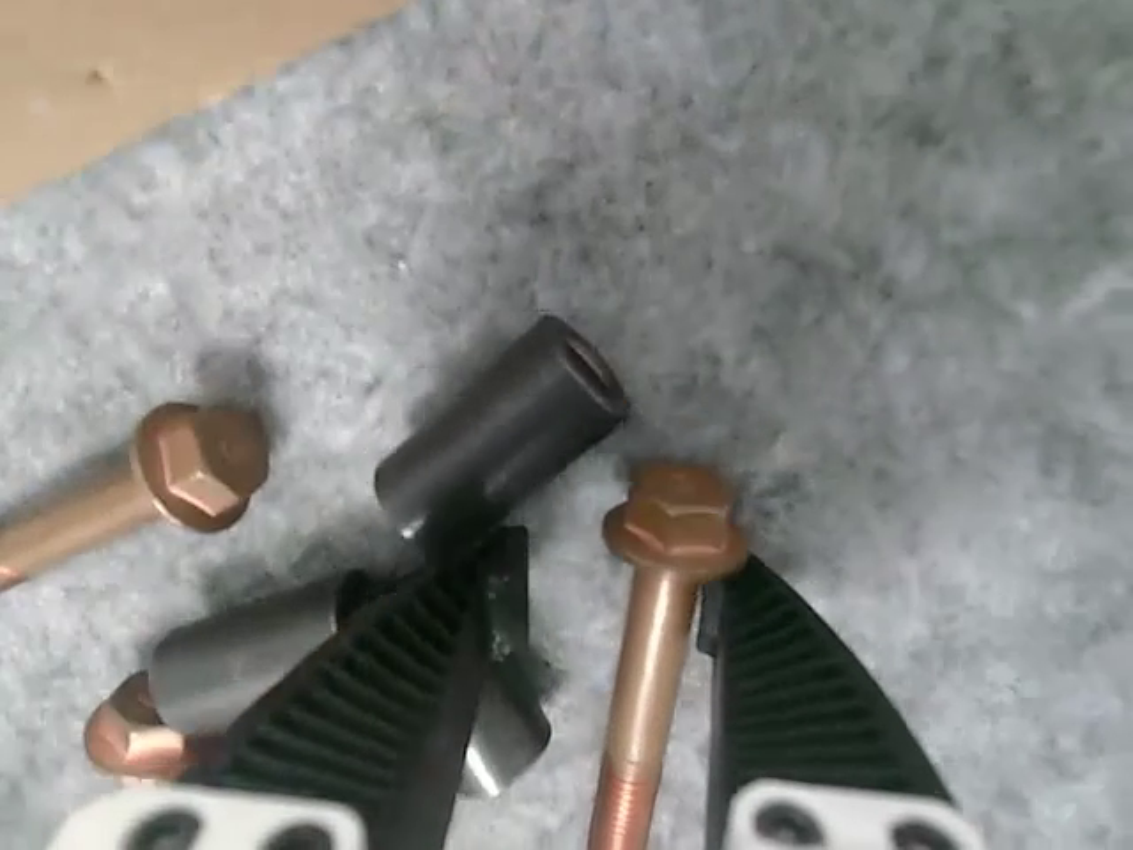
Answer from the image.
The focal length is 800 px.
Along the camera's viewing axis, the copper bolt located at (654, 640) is 11.6 centimetres out.
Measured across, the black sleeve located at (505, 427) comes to 1.8 centimetres.
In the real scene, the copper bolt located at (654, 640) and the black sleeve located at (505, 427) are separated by 3.8 centimetres, point to point.
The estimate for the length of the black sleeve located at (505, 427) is 3.7 centimetres.
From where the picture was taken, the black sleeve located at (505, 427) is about 10.6 centimetres away.
